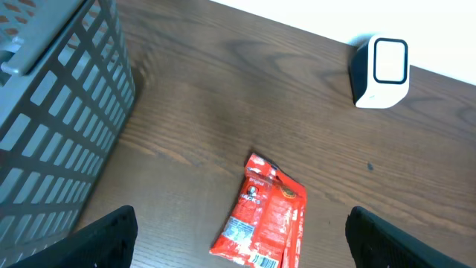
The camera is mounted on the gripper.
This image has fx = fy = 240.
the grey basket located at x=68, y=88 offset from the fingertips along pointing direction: 13.3 centimeters
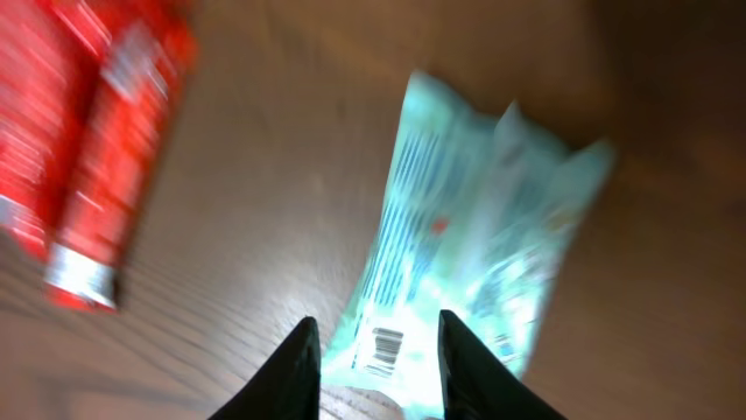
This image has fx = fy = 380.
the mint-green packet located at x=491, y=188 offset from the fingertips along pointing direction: 8.1 centimeters
